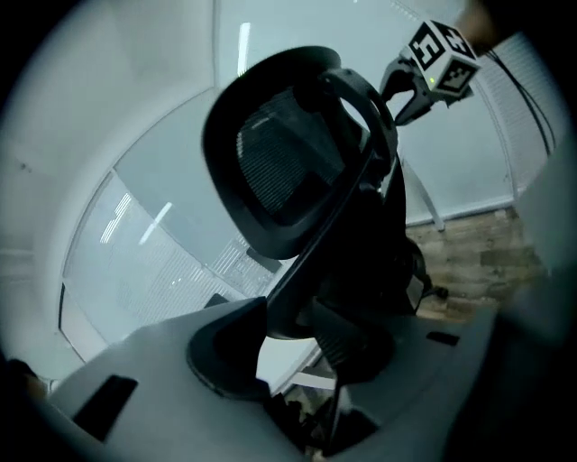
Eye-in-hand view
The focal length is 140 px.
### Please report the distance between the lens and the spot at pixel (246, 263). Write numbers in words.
eighty-six centimetres

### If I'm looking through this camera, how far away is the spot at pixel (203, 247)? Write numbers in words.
seventy-nine centimetres

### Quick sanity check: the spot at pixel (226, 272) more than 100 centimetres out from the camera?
no

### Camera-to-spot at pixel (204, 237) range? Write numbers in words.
eighty centimetres

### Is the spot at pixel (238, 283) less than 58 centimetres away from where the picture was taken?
no

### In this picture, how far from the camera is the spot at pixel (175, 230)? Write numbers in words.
seventy-five centimetres

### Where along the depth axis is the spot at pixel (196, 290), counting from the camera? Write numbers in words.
seventy-five centimetres

